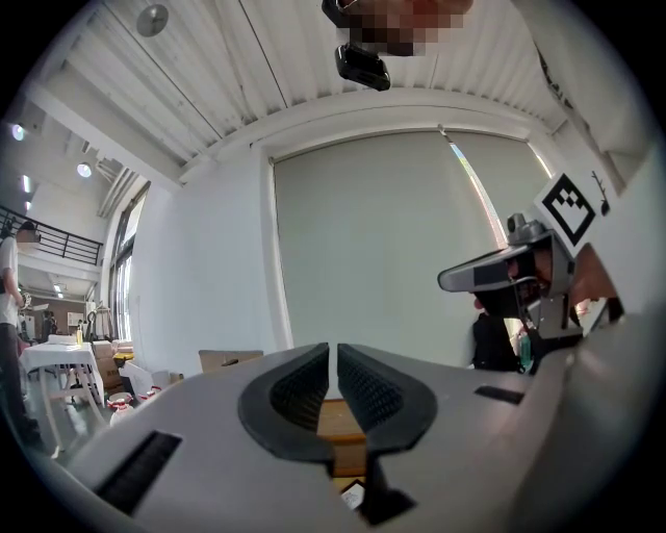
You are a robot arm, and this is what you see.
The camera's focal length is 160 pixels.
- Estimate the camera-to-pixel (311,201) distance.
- I'd estimate 117.0 centimetres.
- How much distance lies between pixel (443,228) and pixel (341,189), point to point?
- Estimated: 82.3 centimetres.
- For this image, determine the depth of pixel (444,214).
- Roughly 100.8 centimetres from the viewpoint.
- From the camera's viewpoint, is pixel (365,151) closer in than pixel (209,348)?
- No.
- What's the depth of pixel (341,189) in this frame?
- Somewhere near 115.6 centimetres.
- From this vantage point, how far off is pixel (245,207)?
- Approximately 103.3 centimetres.
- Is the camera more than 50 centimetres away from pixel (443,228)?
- Yes.
